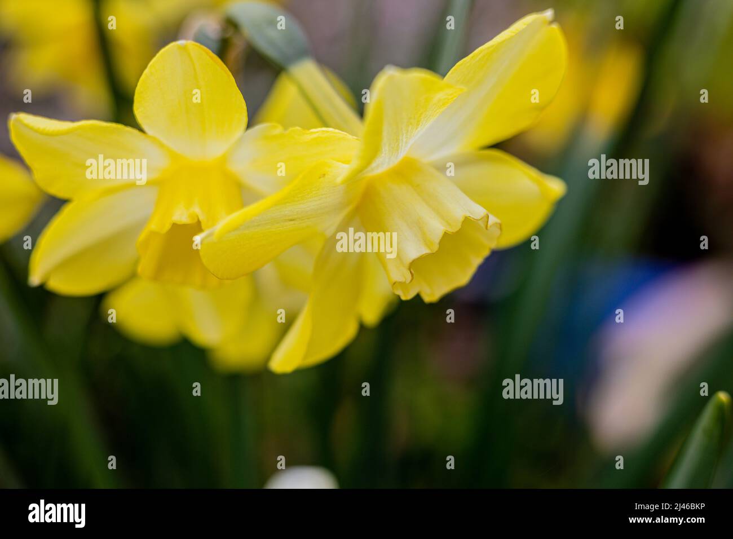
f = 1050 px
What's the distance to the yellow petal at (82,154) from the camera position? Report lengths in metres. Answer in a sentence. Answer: The yellow petal at (82,154) lies at roughly 0.217 metres from the camera.
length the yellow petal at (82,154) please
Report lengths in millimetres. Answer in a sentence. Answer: The physical length of the yellow petal at (82,154) comes to roughly 32 millimetres.
